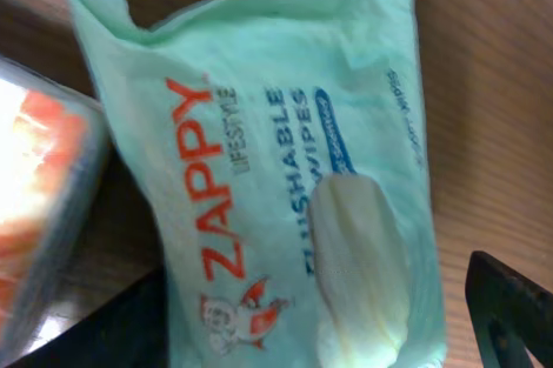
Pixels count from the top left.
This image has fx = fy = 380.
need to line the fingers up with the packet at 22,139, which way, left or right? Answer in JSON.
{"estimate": "left"}
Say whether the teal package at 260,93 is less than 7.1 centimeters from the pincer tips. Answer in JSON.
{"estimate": true}
